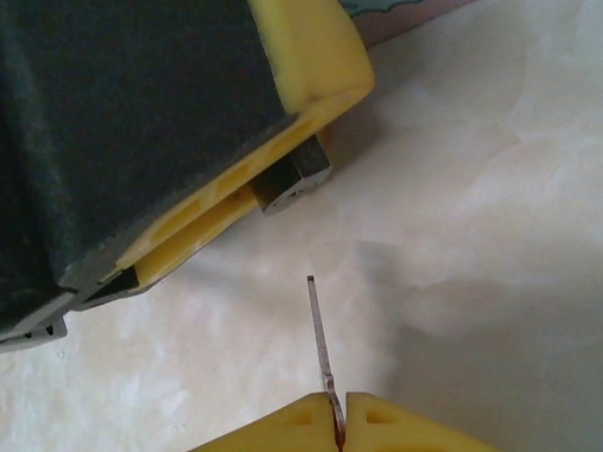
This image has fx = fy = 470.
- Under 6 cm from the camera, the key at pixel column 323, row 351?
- No.
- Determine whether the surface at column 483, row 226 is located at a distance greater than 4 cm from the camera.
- Yes.
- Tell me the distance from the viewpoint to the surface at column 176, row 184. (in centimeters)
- Roughly 7 cm.
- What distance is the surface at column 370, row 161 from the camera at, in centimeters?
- Roughly 12 cm.
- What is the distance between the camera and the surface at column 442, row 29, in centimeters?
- Roughly 11 cm.
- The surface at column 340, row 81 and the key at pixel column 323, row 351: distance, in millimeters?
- Roughly 63 mm.
